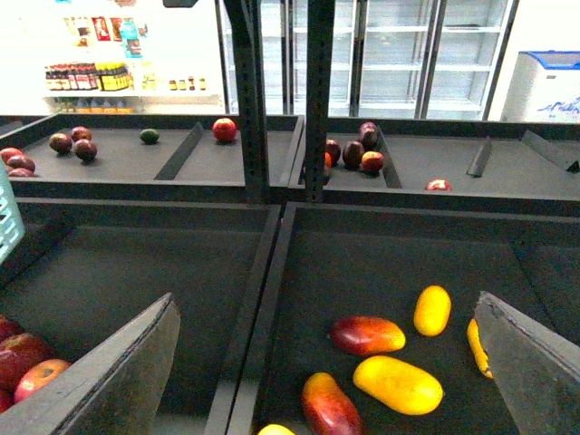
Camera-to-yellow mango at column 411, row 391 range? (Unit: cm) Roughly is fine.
49 cm.
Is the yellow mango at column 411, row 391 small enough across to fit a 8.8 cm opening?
Yes.
